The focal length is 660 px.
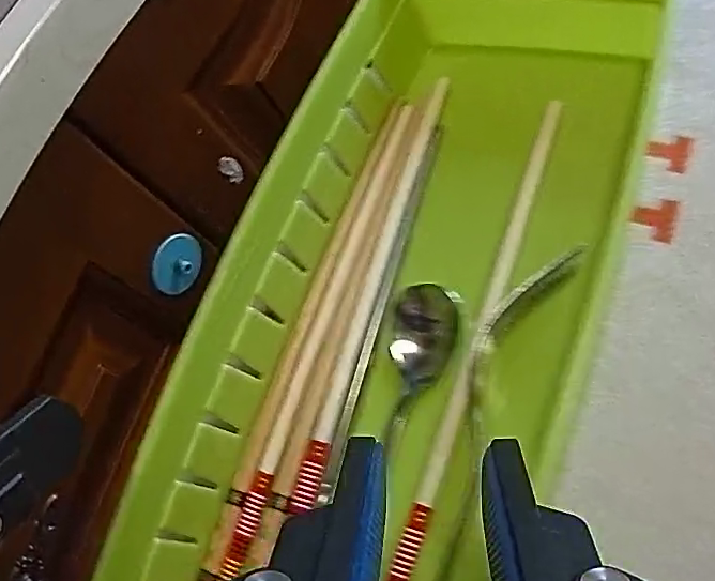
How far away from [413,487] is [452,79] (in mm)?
163

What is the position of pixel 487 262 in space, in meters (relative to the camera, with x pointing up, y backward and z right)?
(0.009, -0.219, 0.044)

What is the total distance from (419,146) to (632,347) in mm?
111

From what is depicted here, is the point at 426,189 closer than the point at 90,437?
Yes

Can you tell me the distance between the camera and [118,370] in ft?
1.229

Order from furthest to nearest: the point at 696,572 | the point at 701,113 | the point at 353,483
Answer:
1. the point at 701,113
2. the point at 696,572
3. the point at 353,483

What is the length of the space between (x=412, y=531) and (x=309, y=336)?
0.255 ft

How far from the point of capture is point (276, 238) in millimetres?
222

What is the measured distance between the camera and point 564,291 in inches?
7.99

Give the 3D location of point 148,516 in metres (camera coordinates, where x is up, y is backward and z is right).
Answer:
(-0.070, -0.190, -0.067)

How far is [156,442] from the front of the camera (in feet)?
0.623

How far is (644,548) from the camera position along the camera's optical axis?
16.1 cm

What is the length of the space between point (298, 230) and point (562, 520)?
0.156 metres

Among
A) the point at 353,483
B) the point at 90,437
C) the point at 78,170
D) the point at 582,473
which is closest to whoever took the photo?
the point at 353,483

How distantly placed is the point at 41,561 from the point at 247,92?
315 millimetres

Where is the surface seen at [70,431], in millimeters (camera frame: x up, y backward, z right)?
(-33, -145, -70)

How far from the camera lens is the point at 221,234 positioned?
411mm

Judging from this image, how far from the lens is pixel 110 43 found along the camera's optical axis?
282 mm

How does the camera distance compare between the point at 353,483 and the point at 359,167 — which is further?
the point at 359,167

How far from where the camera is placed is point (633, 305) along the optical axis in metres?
0.193

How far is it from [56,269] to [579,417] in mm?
263

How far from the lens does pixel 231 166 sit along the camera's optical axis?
0.403 meters
